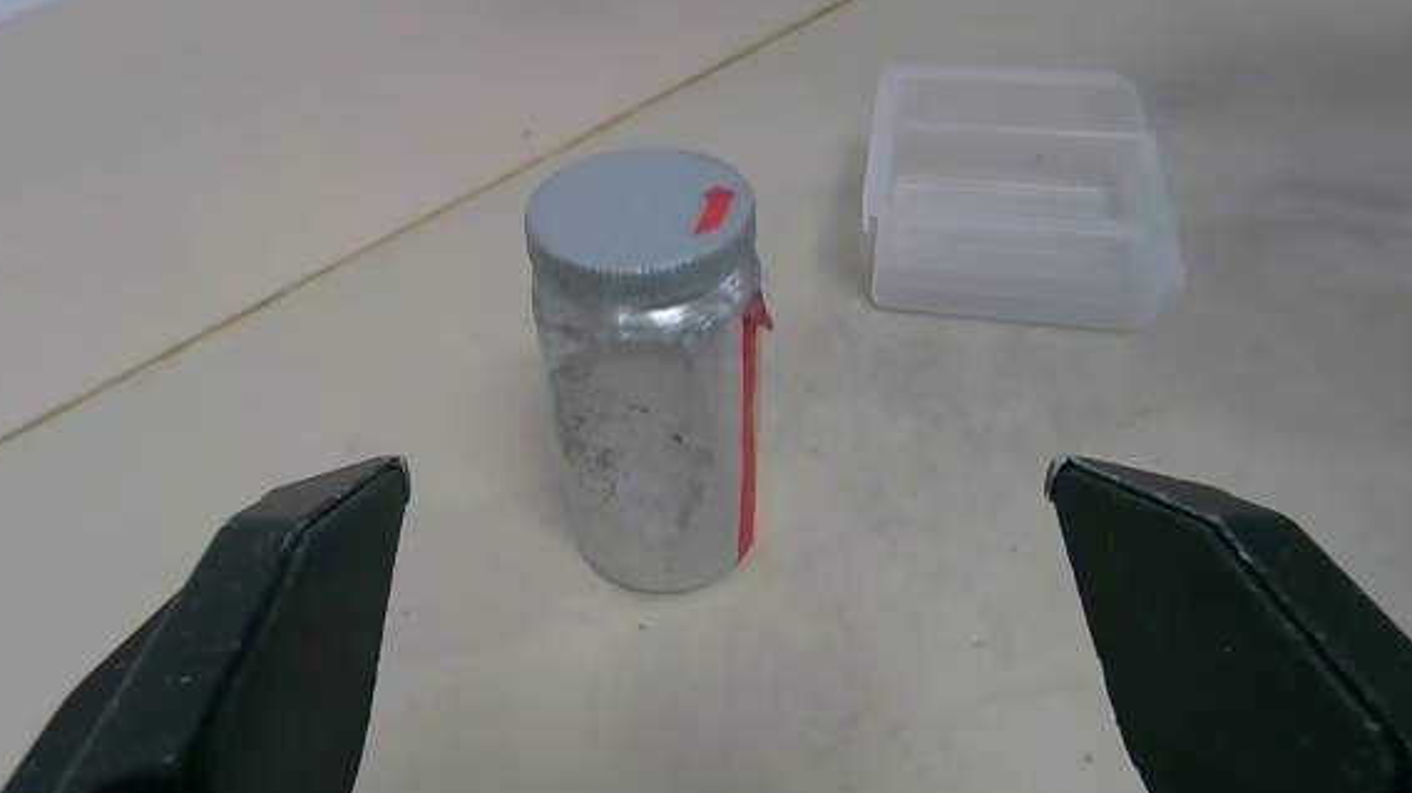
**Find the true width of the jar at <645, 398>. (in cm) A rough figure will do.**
5 cm.

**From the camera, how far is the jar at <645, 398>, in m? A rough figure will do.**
0.21 m.

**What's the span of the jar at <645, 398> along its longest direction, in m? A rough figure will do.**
0.11 m.

